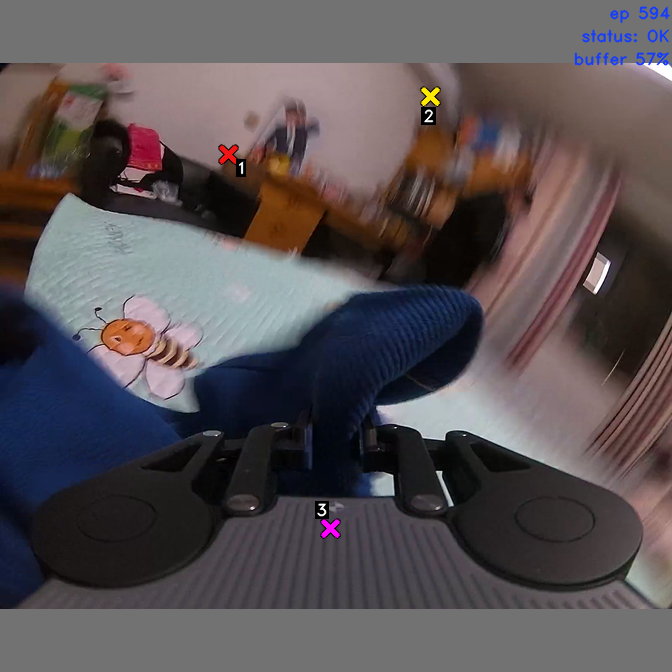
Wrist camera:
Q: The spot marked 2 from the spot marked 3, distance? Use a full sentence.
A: As the crow flies, the spot marked 2 to the spot marked 3 is 3.06 m.
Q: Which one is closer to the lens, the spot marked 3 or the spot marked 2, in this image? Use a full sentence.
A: The spot marked 3 and the spot marked 2 differ in depth, and the closer of them is the spot marked 3.
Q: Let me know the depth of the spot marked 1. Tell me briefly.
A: The depth of the spot marked 1 is 1.53 m.
